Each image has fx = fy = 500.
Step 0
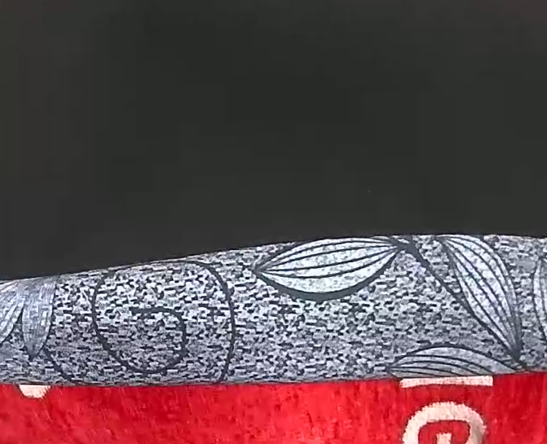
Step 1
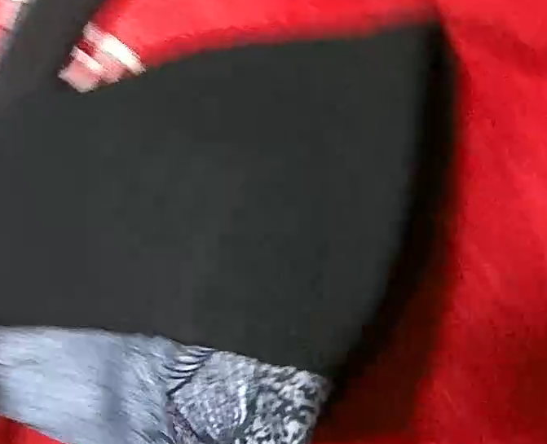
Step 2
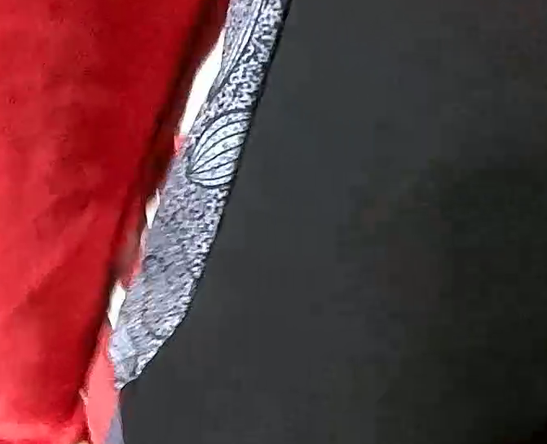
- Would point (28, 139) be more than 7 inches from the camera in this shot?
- Yes
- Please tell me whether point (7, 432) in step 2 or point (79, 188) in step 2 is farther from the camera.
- Point (7, 432) in step 2
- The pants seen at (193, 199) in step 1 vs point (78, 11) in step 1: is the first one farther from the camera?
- No
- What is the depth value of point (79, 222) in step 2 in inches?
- Roughly 12.0 inches
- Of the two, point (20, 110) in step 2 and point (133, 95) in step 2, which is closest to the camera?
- Point (20, 110) in step 2
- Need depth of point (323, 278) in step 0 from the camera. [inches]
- Roughly 6.3 inches
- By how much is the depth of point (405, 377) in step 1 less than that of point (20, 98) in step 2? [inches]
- 3.4 inches
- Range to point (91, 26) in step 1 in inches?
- Roughly 9.1 inches
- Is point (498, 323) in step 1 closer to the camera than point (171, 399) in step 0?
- Yes
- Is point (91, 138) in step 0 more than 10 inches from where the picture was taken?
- No
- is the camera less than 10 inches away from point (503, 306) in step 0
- Yes
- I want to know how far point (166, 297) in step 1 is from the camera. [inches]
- Roughly 6.5 inches
